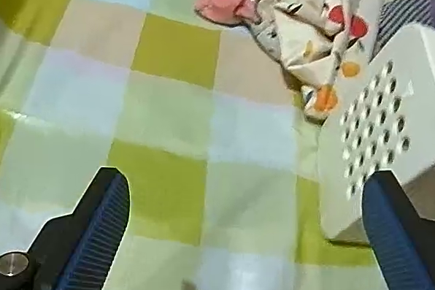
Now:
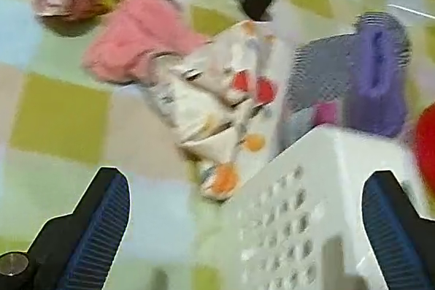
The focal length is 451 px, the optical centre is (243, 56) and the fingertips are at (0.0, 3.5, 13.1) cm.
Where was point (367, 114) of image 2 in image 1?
out of view
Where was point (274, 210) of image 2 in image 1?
[369, 105]
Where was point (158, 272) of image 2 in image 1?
[266, 178]
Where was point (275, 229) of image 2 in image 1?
[372, 122]
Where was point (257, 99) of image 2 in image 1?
[351, 33]
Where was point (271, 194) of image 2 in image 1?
[367, 93]
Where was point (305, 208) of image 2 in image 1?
[397, 93]
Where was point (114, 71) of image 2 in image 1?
[224, 12]
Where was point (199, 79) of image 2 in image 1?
[300, 11]
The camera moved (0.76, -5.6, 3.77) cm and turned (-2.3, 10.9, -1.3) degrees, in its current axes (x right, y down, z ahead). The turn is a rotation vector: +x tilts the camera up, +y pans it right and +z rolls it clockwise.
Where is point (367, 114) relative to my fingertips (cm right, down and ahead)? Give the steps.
In image 1: out of view, so can't triangulate
Estimated depth ≈ 22.5 cm
Right of the camera ≈ 6.4 cm
Down from the camera ≈ 3.0 cm
Offset = (right, down, depth) - fingertips = (6.4, 3.0, 22.5) - (0.0, 3.5, 13.1) = (6.4, -0.5, 9.4) cm
Between the fingers? no
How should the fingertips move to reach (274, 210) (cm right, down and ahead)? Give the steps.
In image 1: (369, 105)
Lens distortion: small
Corrected for the turn = (369, 105) rotated by (2.3, -10.9, 1.3) degrees = (279, 87)
Shift in y = 87 - 210 = -123 px
Pixels from centre = 87 - 56 = 31 px
Depth = (focal length * move down - pixels from centre * move ahead) / shift = (451 * (-5.6) - 31 * 3.77) / (-123) = (-2525.6 - 116.87) / (-123) = -2642.47 / (-123) = 21.5 cm
Right of the camera ≈ 1.6 cm
Down from the camera ≈ 7.7 cm
Offset = (right, down, depth) - fingertips = (1.6, 7.7, 21.5) - (0.0, 3.5, 13.1) = (1.6, 4.2, 8.4) cm
Between the fingers? no
